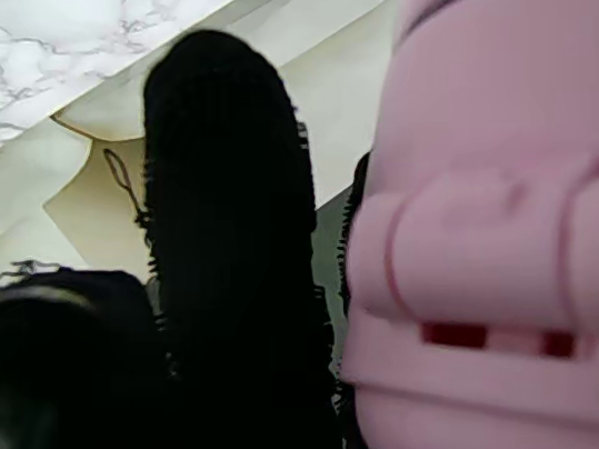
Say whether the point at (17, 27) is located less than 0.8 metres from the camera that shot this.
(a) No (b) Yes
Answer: (b)
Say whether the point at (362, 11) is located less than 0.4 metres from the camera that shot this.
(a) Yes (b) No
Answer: (b)
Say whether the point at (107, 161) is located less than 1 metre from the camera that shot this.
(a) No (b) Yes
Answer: (b)
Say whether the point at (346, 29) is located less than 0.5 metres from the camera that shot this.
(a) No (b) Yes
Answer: (a)
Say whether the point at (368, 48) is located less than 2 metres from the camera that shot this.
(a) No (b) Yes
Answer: (b)
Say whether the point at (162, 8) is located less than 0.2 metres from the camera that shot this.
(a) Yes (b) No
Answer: (b)
